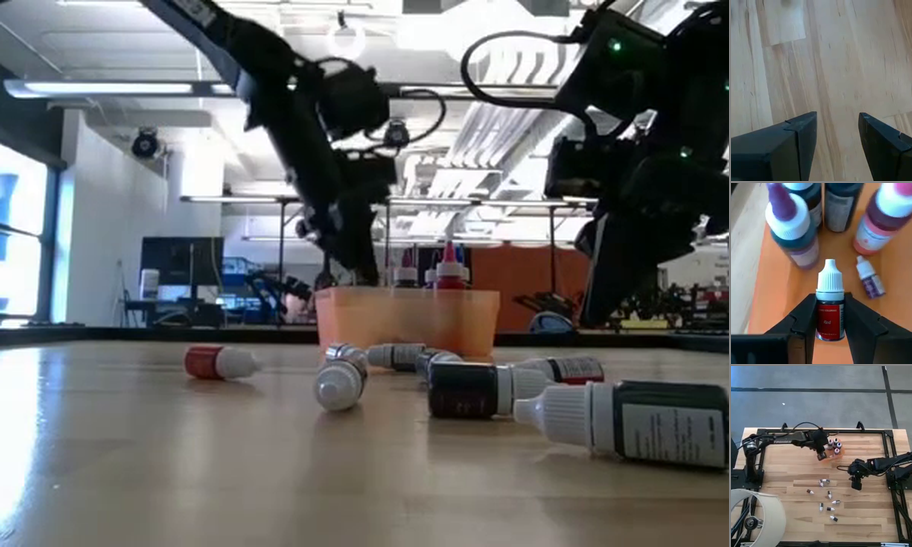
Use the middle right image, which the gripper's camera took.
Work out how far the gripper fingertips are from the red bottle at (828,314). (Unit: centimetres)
around 1.9 cm

